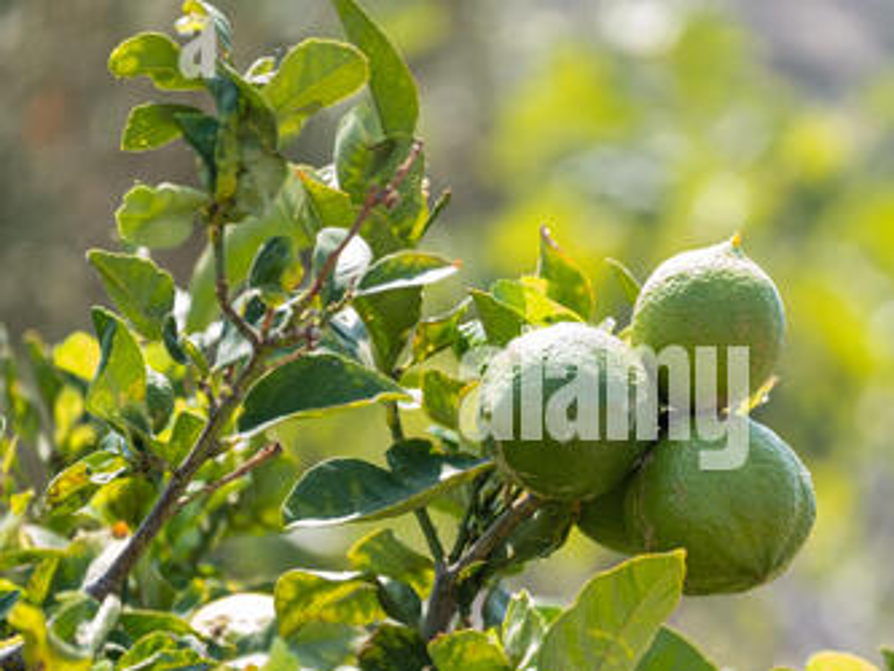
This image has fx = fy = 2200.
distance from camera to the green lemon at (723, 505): 76.8cm
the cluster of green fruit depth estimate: 77.1cm
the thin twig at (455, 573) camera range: 79.7cm
